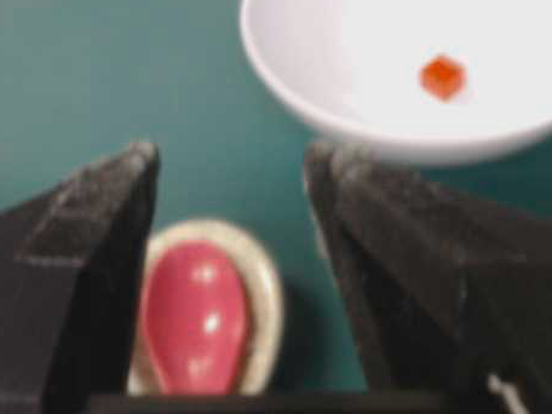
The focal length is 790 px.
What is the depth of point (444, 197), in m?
0.111
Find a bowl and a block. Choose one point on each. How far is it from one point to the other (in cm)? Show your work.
Bowl: at (333, 15), depth ≈ 39.5 cm
Block: at (443, 76), depth ≈ 36.2 cm
Gap in the image plane ≈ 5.6 cm
Depth gap = 39.5 − 36.2 = 3.3 cm
Distance = √(gap in the image plane² + depth gap²) = √(5.6² + 3.3²) = 6.5 cm
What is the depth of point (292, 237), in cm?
34.3
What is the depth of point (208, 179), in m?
0.373
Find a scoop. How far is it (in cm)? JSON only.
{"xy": [195, 317], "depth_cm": 29.4}
